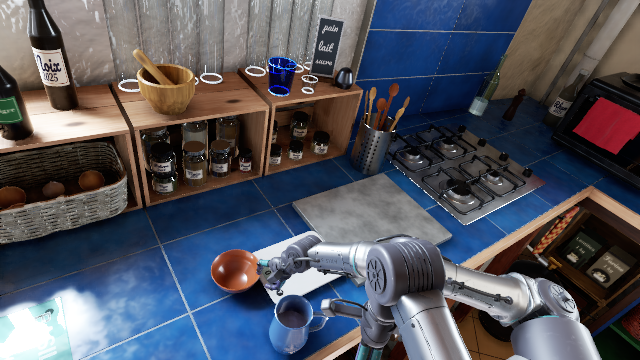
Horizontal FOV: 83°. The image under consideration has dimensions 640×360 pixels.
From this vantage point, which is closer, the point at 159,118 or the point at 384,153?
the point at 159,118

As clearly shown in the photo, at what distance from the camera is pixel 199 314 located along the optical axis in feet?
2.699

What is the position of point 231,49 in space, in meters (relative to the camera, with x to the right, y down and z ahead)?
(-0.286, -0.422, 1.167)

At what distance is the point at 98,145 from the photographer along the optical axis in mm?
1030

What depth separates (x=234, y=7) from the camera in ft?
3.591

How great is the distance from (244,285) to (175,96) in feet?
1.627

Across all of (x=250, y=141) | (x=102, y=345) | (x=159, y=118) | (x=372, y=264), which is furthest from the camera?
(x=250, y=141)

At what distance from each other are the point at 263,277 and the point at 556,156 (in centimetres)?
159.1

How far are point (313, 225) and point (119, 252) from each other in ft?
1.690

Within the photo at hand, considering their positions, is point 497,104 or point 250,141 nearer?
point 250,141

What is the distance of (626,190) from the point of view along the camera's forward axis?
5.344ft

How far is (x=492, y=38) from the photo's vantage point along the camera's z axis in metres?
1.743

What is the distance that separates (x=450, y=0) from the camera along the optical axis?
146.7cm

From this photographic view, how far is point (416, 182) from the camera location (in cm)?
136.6

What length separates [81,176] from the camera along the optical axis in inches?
39.12

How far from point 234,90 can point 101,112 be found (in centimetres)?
36.5

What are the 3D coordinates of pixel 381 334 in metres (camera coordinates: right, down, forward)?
(0.068, 0.172, 0.402)

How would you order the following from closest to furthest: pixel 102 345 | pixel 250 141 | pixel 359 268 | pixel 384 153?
1. pixel 359 268
2. pixel 102 345
3. pixel 250 141
4. pixel 384 153

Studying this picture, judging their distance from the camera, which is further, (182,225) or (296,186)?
(296,186)

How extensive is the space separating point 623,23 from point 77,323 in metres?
2.580

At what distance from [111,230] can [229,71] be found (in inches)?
24.08

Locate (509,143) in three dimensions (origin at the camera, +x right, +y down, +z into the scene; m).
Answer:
(0.931, -0.179, 1.774)

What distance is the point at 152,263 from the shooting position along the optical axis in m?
0.901
